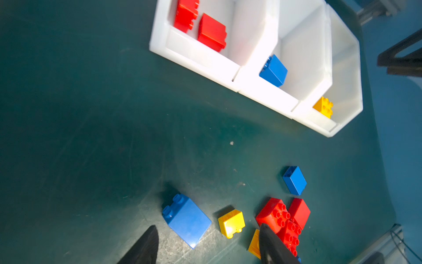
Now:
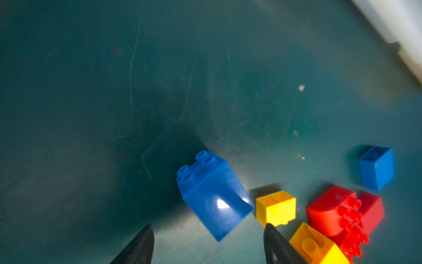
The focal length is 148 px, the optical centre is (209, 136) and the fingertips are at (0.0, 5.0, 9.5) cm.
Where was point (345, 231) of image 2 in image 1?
[283, 228]
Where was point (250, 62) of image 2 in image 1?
[197, 136]
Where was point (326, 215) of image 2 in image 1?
[267, 219]
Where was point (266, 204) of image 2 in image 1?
[223, 220]
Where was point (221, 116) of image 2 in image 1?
[185, 170]
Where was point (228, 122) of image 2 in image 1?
[190, 173]
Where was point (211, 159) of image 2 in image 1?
[181, 198]
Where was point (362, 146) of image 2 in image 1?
[283, 167]
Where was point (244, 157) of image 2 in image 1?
[205, 192]
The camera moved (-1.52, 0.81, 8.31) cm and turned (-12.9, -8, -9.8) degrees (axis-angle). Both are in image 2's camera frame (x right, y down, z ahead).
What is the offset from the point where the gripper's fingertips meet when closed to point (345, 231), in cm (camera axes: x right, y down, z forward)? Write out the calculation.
Match in image 1: (283, 228)
Lens distortion: small
With the camera's turn undone = (283, 228) rotated by (12.9, 8, 9.8) degrees = (286, 203)
Parallax in x = 286 - 345 = -59 px
Pixels from centre = 286 - 209 = 77 px
Depth = (focal length * move right - pixels from centre * move ahead) / parallax = (148 * (-1.52) - 77 * 8.31) / (-59) = (-224.96 - 639.87) / (-59) = -864.83 / (-59) = 14.7 cm
Right of the camera: about 13.7 cm
Down from the camera: about 8.9 cm
Offset = (right, down, depth) - fingertips = (13.7, 8.9, 14.7) - (0.0, 5.0, 9.5) = (13.7, 3.9, 5.2) cm
Between the fingers? no
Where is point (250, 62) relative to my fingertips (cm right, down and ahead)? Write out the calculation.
Match in image 1: (197, 136)
Lens distortion: small, but non-square pixels can throw off triangulation
Depth by eye: about 11.3 cm
Right of the camera: about 3.2 cm
Down from the camera: about -5.3 cm
Offset = (right, down, depth) - fingertips = (3.2, -5.3, 11.3) - (0.0, 5.0, 9.5) = (3.2, -10.3, 1.8) cm
Between the fingers? no
